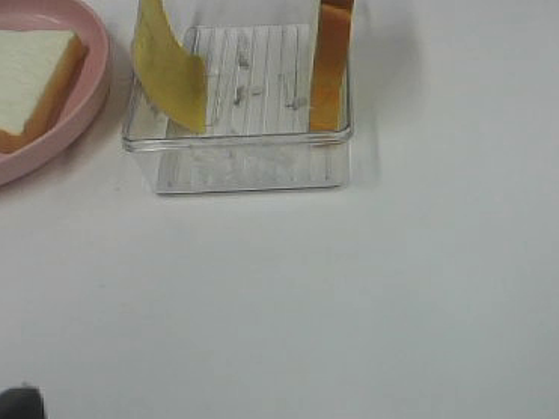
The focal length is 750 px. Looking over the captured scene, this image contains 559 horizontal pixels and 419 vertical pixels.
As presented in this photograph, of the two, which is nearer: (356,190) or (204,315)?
(204,315)

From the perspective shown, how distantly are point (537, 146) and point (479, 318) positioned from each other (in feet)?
0.446

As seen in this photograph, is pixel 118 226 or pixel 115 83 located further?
pixel 115 83

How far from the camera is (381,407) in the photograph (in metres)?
0.359

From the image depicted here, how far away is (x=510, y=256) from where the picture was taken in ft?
1.344

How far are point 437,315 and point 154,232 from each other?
0.174 m

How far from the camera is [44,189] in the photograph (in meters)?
0.489

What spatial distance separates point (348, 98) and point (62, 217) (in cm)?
18.8

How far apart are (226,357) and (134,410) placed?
0.051 metres

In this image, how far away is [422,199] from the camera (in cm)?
44.6

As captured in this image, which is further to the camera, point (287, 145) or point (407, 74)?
point (407, 74)

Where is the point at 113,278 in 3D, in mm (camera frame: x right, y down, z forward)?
(-93, 39, 434)

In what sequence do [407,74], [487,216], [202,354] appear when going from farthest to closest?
[407,74], [487,216], [202,354]

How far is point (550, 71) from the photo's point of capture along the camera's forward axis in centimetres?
50.9

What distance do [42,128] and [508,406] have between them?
1.114 feet

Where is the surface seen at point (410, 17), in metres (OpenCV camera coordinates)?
(0.099, -0.144, 0.567)

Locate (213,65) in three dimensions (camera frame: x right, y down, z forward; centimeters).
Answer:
(-4.7, -10.3, 55.3)

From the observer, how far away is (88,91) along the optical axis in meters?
0.535

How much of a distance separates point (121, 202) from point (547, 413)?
0.276 m

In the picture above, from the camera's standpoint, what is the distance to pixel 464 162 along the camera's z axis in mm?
462

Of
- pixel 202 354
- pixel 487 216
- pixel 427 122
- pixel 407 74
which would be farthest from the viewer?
pixel 407 74

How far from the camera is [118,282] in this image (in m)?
0.431

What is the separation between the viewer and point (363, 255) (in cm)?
42.3
